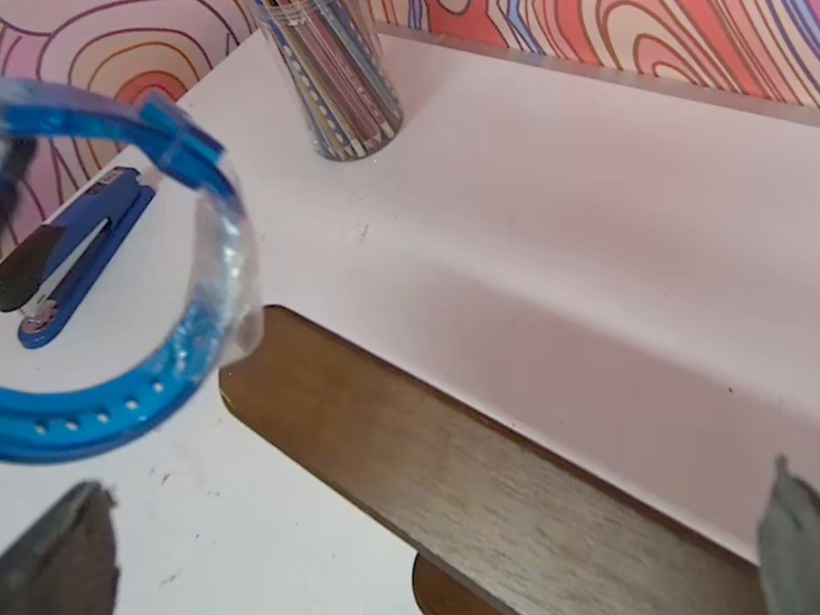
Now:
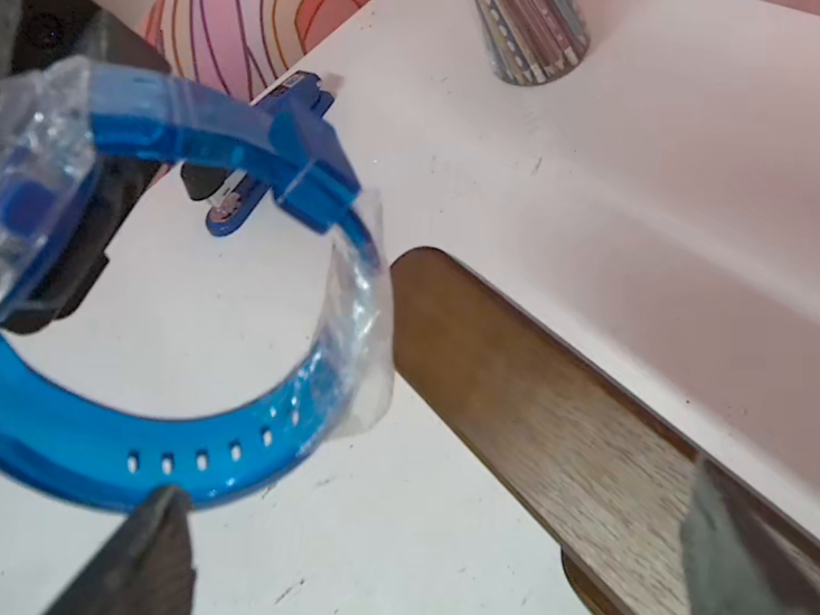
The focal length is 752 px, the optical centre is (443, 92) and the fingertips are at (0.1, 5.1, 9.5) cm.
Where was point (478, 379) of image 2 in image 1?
[325, 415]
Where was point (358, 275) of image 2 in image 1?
[226, 224]
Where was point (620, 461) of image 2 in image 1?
[455, 457]
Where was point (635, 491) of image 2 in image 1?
[471, 479]
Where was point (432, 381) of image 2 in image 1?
[280, 425]
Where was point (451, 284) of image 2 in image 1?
[294, 335]
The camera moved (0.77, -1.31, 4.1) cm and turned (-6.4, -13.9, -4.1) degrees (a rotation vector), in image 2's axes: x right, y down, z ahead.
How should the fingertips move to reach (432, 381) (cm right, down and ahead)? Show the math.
In image 1: (280, 425)
Lens distortion: small, but non-square pixels can throw off triangulation
Estimated depth ≈ 28.0 cm
Right of the camera ≈ -0.4 cm
Down from the camera ≈ 10.1 cm
From the fingertips = (right, down, depth) − fingertips = (-0.4, 10.1, 28.0) − (0.1, 5.1, 9.5) = (-0.5, 5.0, 18.5) cm
If I closed now, would that point be between the fingertips? no
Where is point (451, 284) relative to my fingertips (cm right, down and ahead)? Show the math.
In image 1: (294, 335)
Lens distortion: small, but non-square pixels can throw off triangulation
Estimated depth ≈ 29.5 cm
Right of the camera ≈ 0.3 cm
Down from the camera ≈ 7.0 cm
From the fingertips = (right, down, depth) − fingertips = (0.3, 7.0, 29.5) − (0.1, 5.1, 9.5) = (0.2, 1.9, 20.0) cm
If I closed now, would that point be between the fingertips? no
